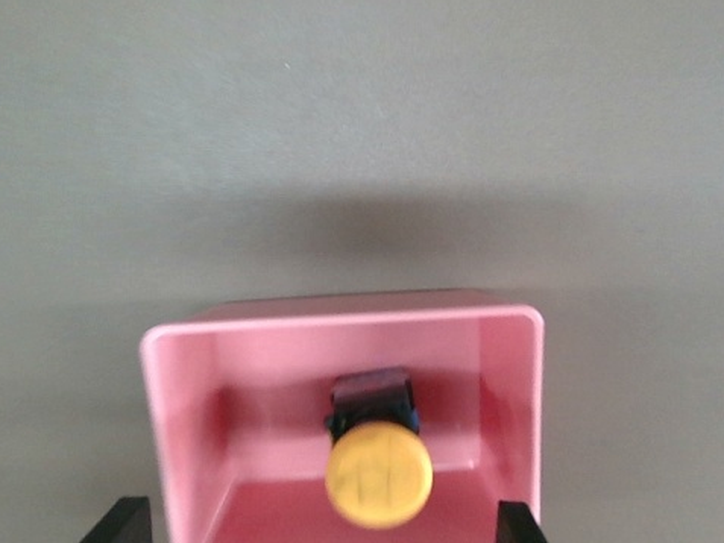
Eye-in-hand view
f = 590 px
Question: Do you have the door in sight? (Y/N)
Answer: N

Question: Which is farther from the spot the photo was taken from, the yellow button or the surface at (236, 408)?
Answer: surface at (236, 408)

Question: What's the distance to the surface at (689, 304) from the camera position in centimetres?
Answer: 29

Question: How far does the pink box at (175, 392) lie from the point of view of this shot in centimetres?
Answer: 23

